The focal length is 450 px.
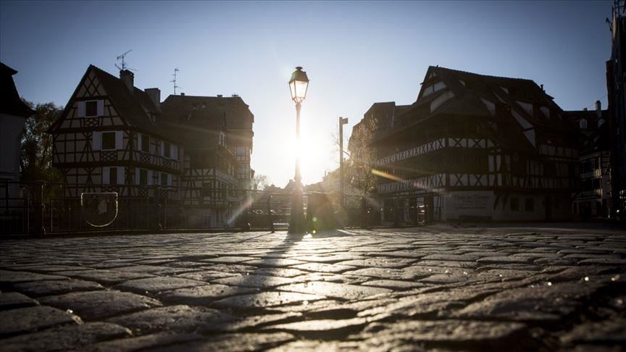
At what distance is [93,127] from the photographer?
30.0 metres

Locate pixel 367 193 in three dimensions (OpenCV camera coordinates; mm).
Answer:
(4036, 1310, 33562)

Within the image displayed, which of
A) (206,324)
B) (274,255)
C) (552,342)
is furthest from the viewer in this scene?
(274,255)

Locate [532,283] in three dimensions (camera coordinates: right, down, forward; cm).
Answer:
(145, 71, 301)

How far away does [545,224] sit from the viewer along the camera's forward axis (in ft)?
76.9

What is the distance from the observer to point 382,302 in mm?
2574

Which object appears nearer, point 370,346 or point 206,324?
point 370,346

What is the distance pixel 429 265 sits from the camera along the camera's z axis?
4.38m

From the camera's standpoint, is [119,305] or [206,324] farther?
[119,305]

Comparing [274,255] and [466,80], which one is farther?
[466,80]

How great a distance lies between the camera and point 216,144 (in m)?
38.7

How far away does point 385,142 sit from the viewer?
38281mm

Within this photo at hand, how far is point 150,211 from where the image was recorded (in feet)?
46.1

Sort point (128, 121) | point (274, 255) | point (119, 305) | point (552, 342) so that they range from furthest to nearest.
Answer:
point (128, 121) > point (274, 255) > point (119, 305) > point (552, 342)

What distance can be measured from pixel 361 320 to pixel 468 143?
2938 centimetres

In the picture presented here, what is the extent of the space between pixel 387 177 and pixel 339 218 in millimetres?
21856

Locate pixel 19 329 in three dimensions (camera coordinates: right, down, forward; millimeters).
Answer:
(-1384, 725, 2143)

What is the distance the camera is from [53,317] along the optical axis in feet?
7.78

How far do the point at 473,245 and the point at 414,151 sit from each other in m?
26.4

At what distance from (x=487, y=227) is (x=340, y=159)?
31.7ft

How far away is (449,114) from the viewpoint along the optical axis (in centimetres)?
2933

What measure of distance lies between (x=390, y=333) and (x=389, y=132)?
35301 millimetres

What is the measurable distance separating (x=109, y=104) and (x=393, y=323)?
31.6m
